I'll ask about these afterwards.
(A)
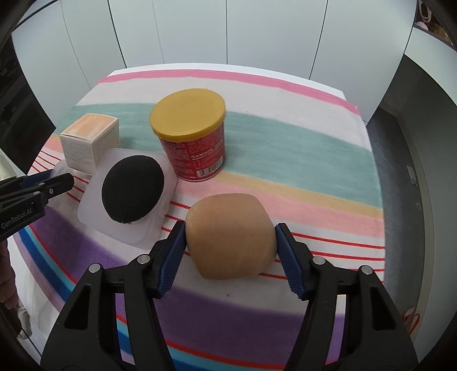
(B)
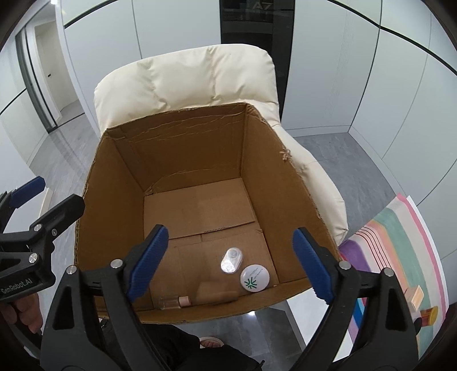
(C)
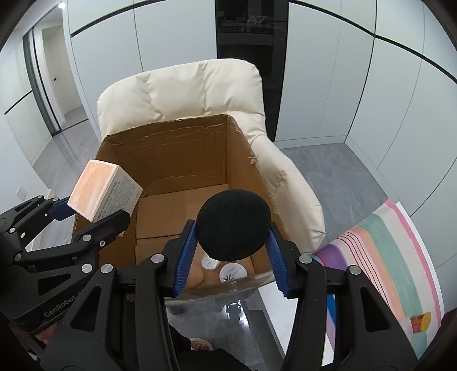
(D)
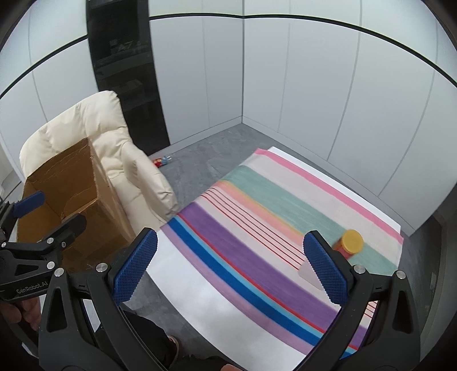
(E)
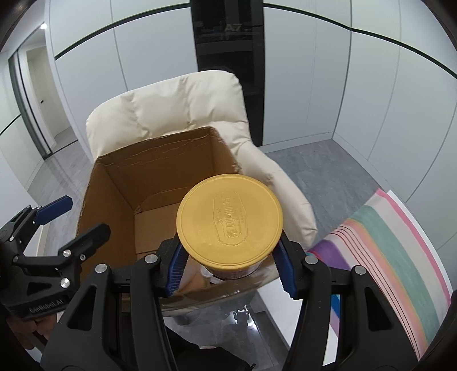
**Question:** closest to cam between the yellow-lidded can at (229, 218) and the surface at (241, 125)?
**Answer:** yellow-lidded can at (229, 218)

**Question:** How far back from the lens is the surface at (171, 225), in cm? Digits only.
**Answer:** 43.2

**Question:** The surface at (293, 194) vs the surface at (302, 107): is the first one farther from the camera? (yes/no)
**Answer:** no

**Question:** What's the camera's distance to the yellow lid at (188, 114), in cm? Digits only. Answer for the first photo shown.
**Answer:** 11.3

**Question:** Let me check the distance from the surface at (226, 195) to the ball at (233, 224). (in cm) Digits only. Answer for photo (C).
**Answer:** 2.1

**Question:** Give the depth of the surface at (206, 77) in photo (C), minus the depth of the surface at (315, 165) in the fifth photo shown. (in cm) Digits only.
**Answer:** -71.0

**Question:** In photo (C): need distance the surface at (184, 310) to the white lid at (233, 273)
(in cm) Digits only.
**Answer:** 49.0

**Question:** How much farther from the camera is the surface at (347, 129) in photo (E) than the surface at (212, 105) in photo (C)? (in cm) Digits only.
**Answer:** 68.7

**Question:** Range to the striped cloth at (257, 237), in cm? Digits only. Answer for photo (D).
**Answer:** 36.7

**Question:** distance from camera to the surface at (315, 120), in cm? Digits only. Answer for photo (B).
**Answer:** 111.2

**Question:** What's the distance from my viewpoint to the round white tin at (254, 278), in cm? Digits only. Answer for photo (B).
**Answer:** 29.2

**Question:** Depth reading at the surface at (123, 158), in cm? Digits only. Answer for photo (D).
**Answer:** 51.5

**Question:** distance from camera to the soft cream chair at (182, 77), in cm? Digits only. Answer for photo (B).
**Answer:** 39.3

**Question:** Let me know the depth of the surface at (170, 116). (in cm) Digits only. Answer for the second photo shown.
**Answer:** 28.0

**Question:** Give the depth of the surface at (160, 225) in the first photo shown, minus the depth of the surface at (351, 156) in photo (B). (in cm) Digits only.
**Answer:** -96.0

